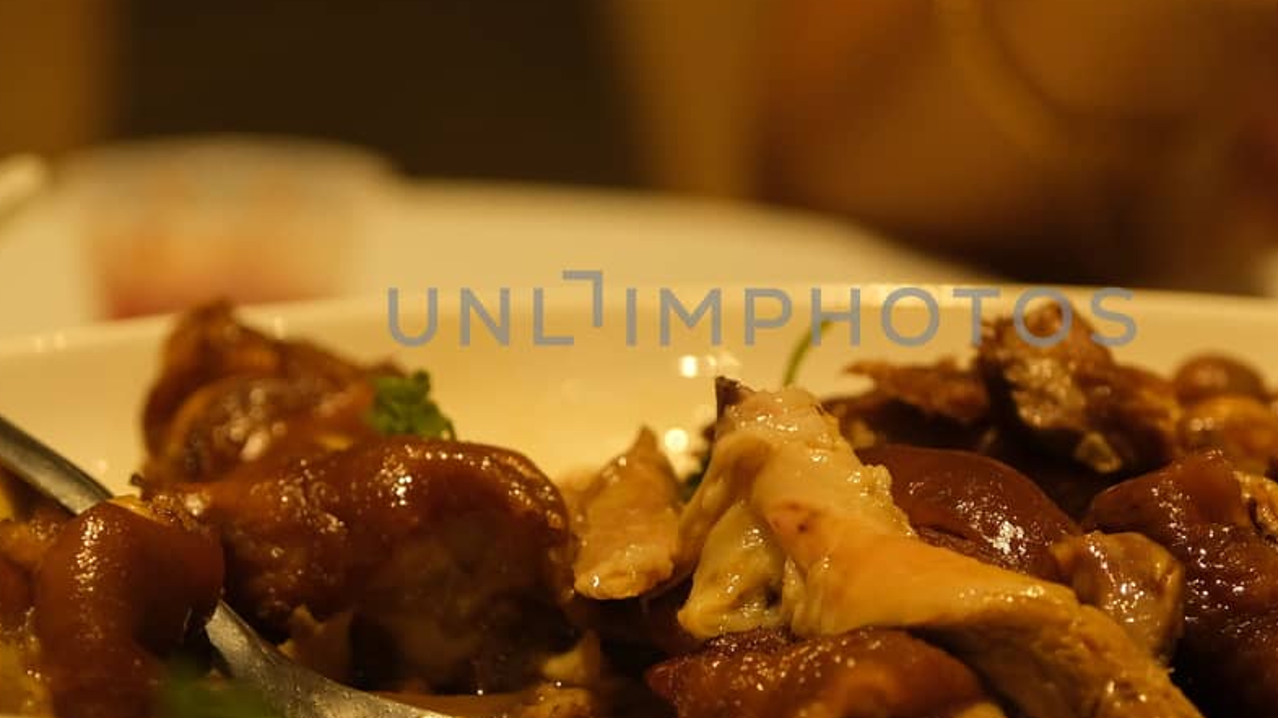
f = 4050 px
[request] distance from camera to the metal spoon?
[reply] 58.7 centimeters.
[request] Which of these two is further from the camera: the point at x=85, y=562, the white plate near x=604, y=239?
[reply] The white plate near x=604, y=239.
[request] Estimate, in the real 3D scene, the distance from the white plate near x=604, y=239 to the blurred white bowl near x=221, y=218.
[reply] 8.8 centimeters.
